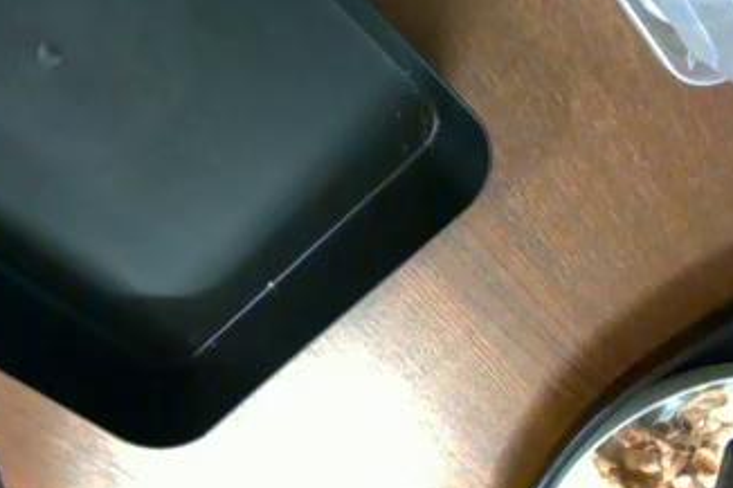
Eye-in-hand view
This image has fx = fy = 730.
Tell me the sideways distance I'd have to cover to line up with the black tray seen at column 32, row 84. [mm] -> Left 117 millimetres.
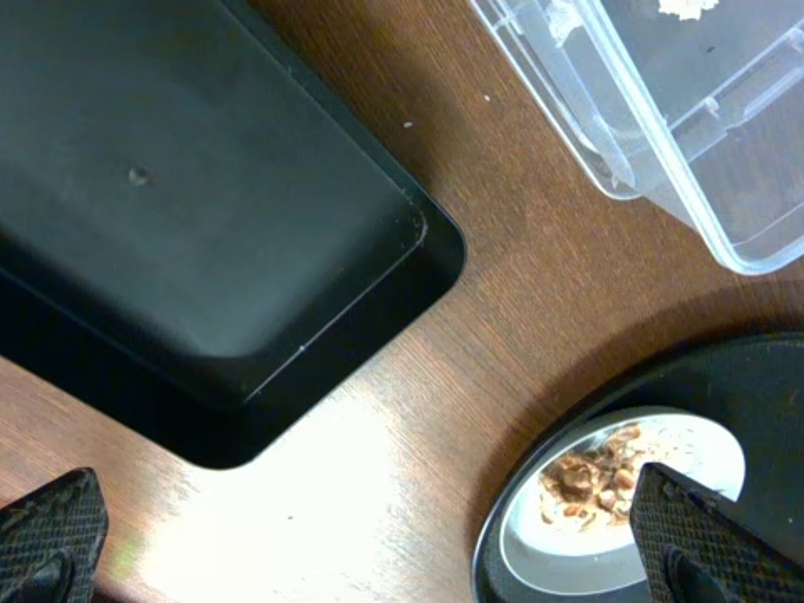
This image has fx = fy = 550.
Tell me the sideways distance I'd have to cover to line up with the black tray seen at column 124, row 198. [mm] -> Left 117 millimetres.
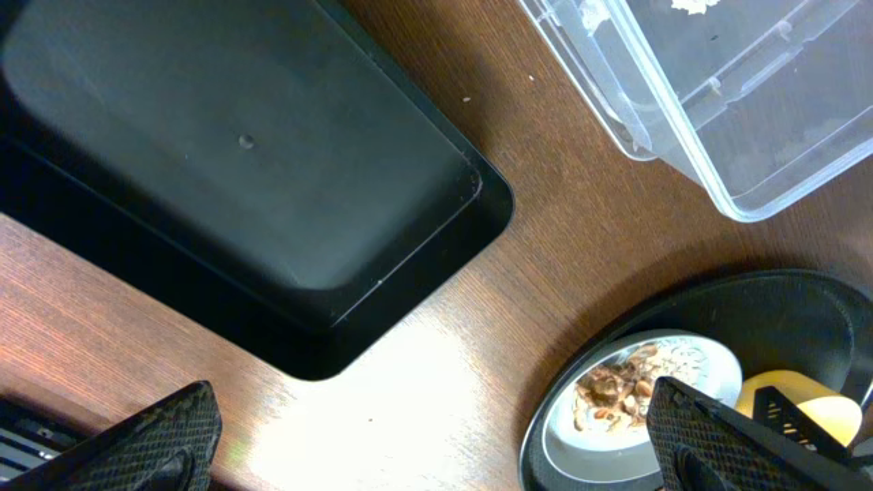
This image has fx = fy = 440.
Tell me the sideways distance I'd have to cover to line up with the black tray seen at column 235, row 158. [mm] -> Left 121 millimetres.
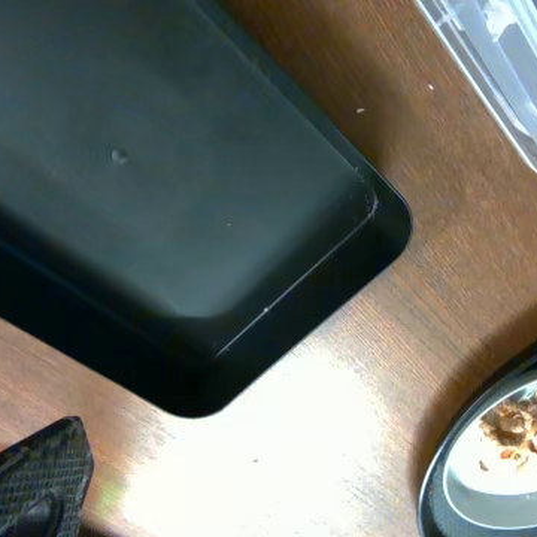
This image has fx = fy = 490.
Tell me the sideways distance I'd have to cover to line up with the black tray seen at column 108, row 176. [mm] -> Left 121 millimetres.
